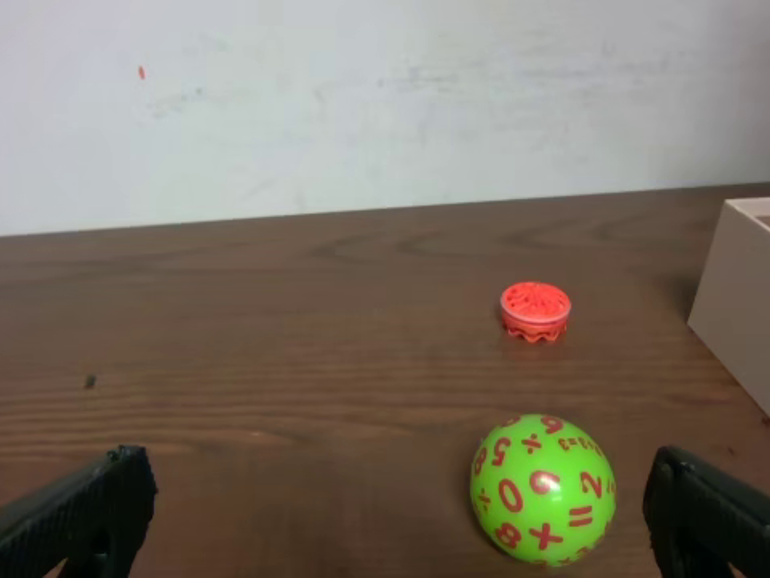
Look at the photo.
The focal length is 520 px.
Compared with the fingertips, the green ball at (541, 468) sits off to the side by 0.063 m to the right.
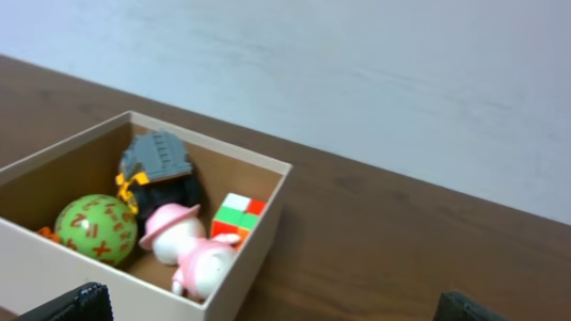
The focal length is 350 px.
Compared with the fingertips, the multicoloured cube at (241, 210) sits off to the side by 0.029 m to the left.
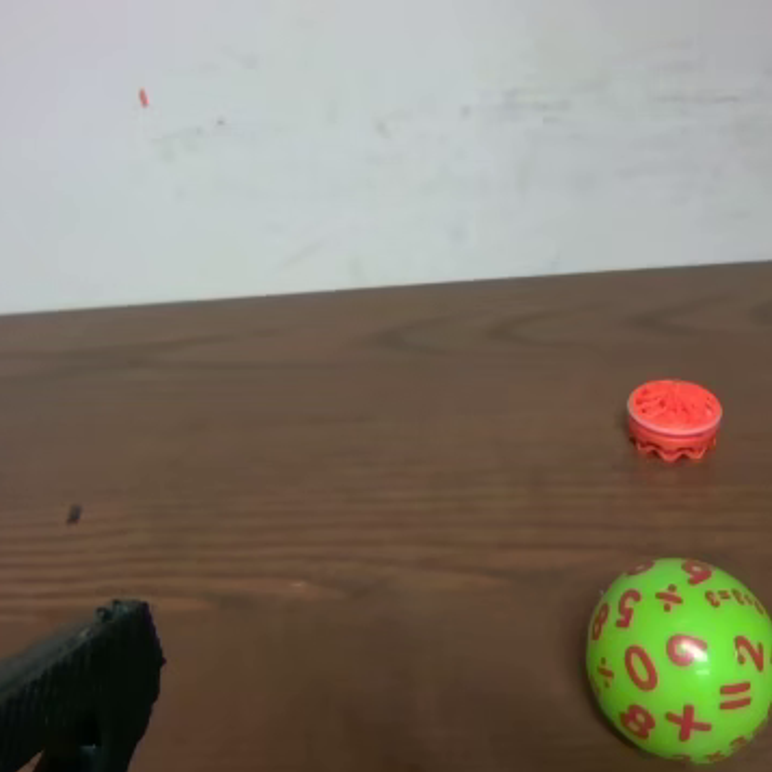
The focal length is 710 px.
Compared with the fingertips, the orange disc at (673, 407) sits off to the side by 0.108 m to the right.
